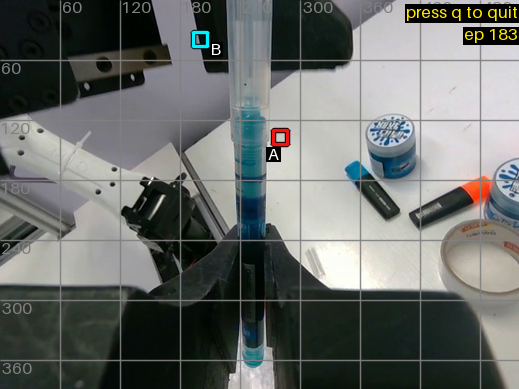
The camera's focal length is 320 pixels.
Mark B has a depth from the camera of 13.7 centimetres.
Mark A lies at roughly 60.3 centimetres from the camera.
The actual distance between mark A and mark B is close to 47.0 centimetres.
